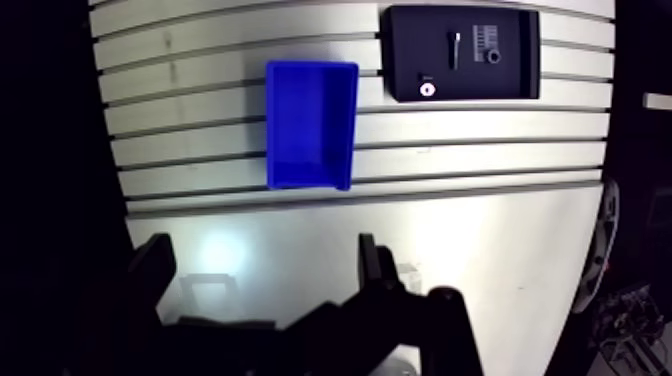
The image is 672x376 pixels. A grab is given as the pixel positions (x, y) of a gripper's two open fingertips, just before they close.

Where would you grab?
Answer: [[326, 142], [367, 140]]

